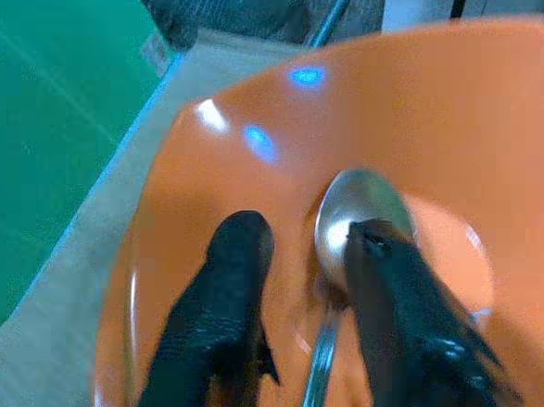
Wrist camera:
Compare the spot at (75,61) with the spot at (245,301): which one is closer to the camera?
the spot at (245,301)
Could you check which is nearer to the camera, the spot at (481,231) or the spot at (15,158)?
the spot at (481,231)
Judging from the image, how far is the spot at (381,225) from the spot at (481,231)?
4.3 in
Checking: how far is the spot at (40,213) from my camera right now?
10.1 in
How much distance separates the camera from the spot at (94,212)?
11.2 in
